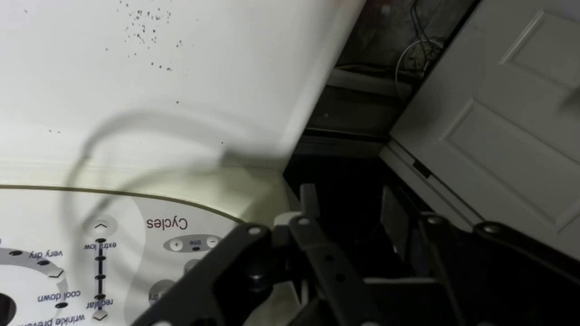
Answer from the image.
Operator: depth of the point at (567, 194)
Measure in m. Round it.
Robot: Around 1.07 meters.
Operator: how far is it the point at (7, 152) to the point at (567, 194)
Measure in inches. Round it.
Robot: Around 54 inches.
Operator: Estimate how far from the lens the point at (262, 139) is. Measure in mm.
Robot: Around 324 millimeters.
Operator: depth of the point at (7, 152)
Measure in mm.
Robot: Around 231 millimeters.
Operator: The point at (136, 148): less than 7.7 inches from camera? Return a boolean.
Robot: False
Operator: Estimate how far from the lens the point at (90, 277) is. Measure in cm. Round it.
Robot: Around 22 centimeters.
